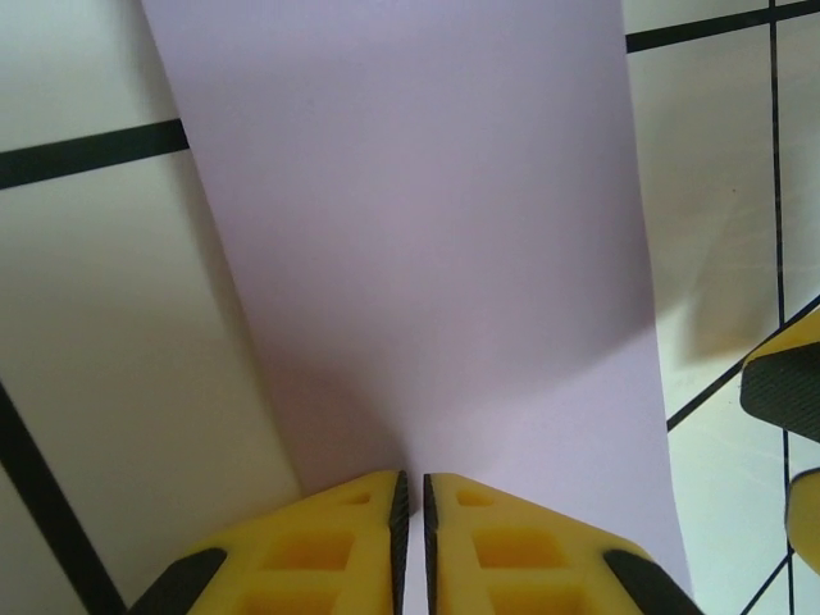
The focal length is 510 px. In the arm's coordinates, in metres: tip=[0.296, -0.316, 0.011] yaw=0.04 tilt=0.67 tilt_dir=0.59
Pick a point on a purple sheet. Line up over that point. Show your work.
Purple sheet: pixel (417, 165)
Spot straight below the gripper: (408, 490)
Error right in the picture ≈ 0.001 m
Error up in the picture ≈ 0.060 m
Picture right, in the arm's axes = (cos(yaw), sin(yaw)) = (cos(0.04), sin(0.04)) = (0.999, 0.040)
Picture up, in the arm's axes = (-sin(yaw), cos(yaw)) = (-0.040, 0.999)
Move = error right * picture right + error up * picture up = 0.001 * (0.999, 0.040) + 0.060 * (-0.040, 0.999) = (-0.001, 0.060) m
Target = tip + move = (0.296, -0.316) + (-0.001, 0.060) = (0.295, -0.256) m
Distance to move = sqrt((-0.001)^2 + 0.060^2) = 0.060 m
Lined up already (within 0.02 m)? 0.060 >= 0.02, so no
